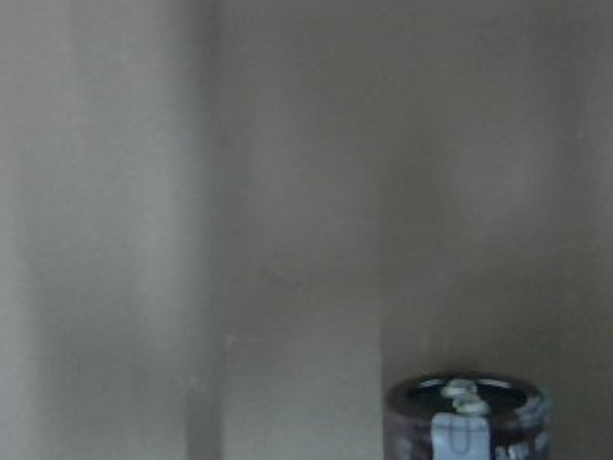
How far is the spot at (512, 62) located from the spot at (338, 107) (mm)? 35 millimeters
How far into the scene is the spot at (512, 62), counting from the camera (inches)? 6.2 inches
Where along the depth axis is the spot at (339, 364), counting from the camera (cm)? 16.8 centimeters
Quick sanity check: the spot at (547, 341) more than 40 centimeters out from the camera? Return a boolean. false
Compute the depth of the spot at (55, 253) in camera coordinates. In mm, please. 170 millimeters
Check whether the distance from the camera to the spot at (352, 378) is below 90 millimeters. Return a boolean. false
